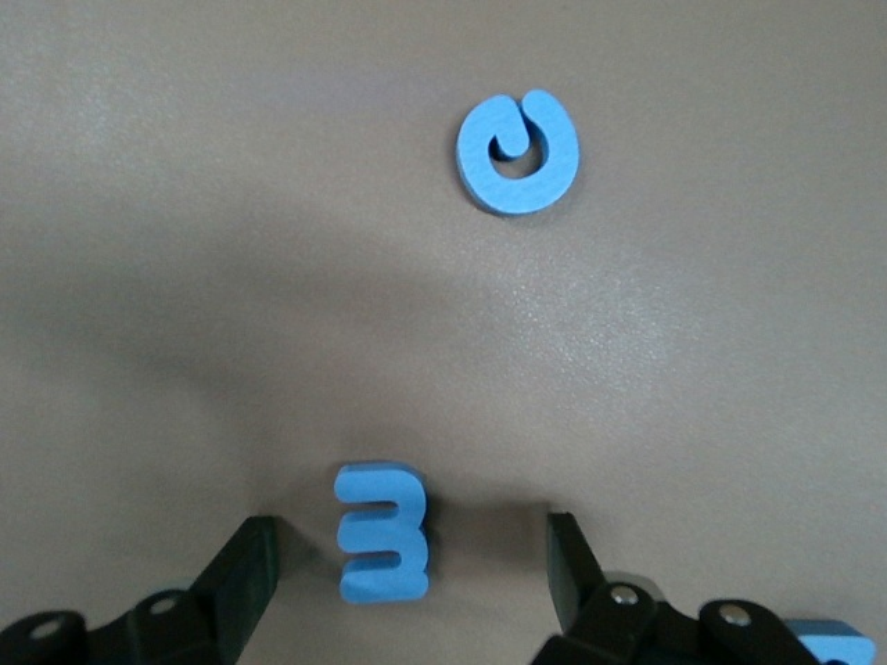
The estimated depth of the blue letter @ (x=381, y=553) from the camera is 14.8 centimetres.
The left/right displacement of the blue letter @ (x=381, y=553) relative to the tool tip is 0.7 centimetres left.
